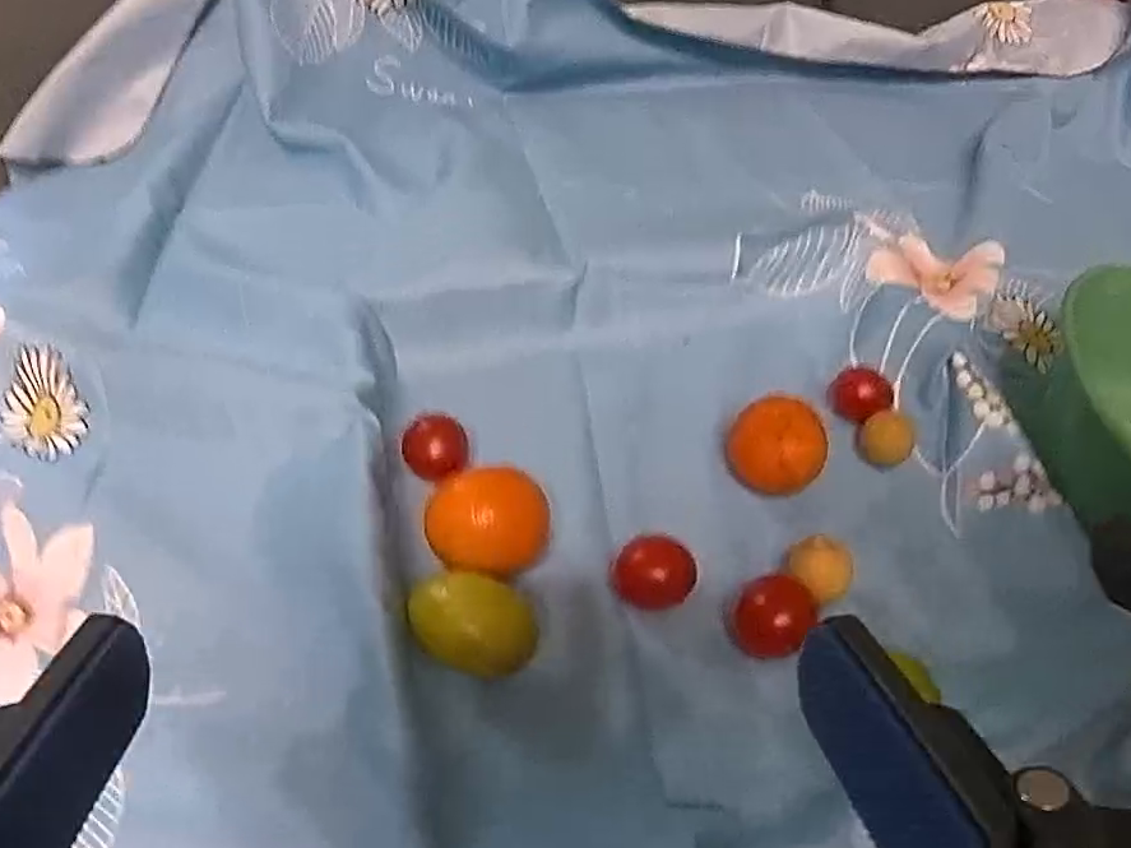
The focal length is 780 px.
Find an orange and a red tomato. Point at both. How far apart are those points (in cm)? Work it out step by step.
Orange: pixel (483, 519), depth ≈ 27.0 cm
Red tomato: pixel (654, 570), depth ≈ 26.8 cm
Difference in the image plane ≈ 6.3 cm
Depth difference = 27.0 - 26.8 = 0.2 cm
Straight-line distance = sqrt(difference in the image plane^2 + depth difference^2) = sqrt(6.3^2 + 0.2^2) = 6.3 cm
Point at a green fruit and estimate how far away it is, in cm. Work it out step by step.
Location: (469, 622)
Opposite edges: (408, 601), (535, 643)
Apparent size = sqrt((535 - 408)^2 + (643 - 601)^2) = 134 px
Real size ≈ 4.5 cm
Depth = focal length * real size / apparent size = 780 * 4.5 / 134 = 26.2 cm
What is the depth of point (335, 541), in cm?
27.5
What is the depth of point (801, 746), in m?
0.23
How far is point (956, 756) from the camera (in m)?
0.07
